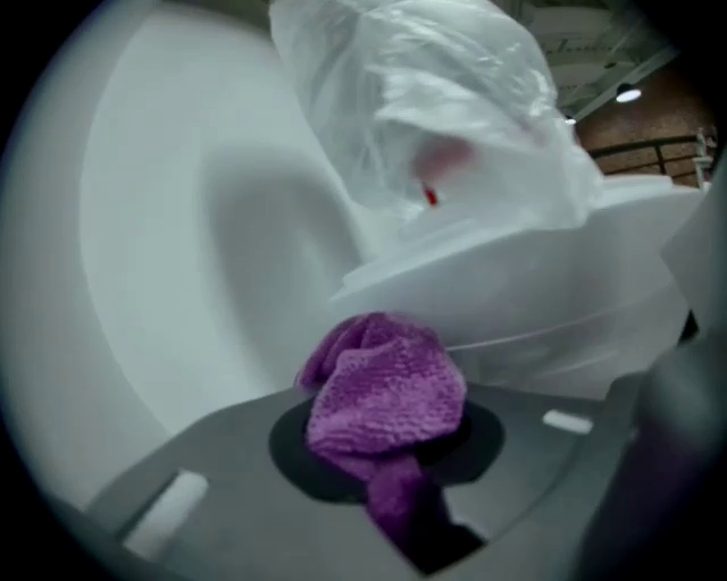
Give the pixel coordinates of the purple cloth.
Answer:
(386, 387)

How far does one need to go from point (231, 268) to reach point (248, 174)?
15.0cm

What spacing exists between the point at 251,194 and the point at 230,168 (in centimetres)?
5.7

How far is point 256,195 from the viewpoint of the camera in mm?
203

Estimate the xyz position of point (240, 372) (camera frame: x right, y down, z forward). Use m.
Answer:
(-0.150, 0.099, 0.155)

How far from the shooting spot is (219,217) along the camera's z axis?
165 mm

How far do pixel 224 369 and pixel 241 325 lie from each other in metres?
0.054

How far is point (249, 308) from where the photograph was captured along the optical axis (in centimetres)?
18.1

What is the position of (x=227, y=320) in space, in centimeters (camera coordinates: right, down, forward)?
(-16.3, 3.9, 15.9)

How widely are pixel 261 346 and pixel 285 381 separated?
55 mm

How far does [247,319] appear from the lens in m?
0.176

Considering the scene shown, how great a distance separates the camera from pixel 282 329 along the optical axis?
0.673 ft

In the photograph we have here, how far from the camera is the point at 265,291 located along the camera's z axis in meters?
0.199

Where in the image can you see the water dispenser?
[511, 289]

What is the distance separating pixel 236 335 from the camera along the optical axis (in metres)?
0.163

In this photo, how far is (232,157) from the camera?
0.584 feet
